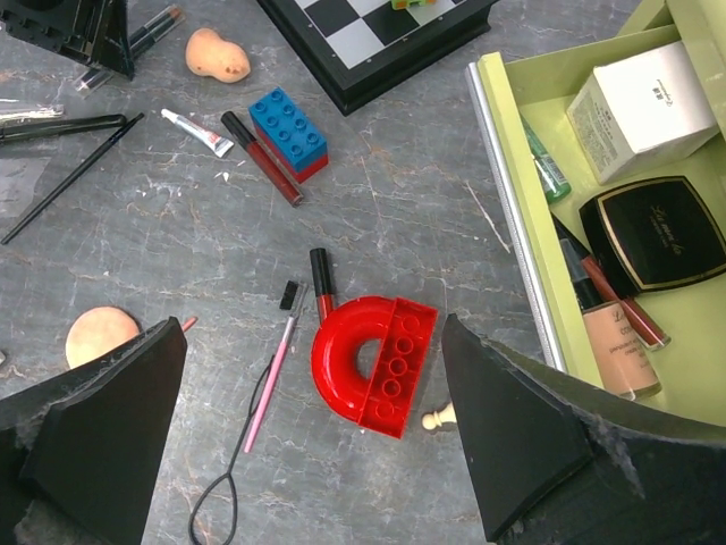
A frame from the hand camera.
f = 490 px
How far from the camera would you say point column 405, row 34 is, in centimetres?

Its depth is about 40.5 cm.

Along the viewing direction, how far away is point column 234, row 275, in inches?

The camera is 15.4 in from point column 234, row 275.

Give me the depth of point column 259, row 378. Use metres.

Roughly 0.371 m from the viewpoint.

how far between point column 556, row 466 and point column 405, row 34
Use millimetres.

It comes to 394 mm.

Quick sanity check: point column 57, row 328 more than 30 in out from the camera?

No.

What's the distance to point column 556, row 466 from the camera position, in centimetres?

Maybe 8.2 cm.

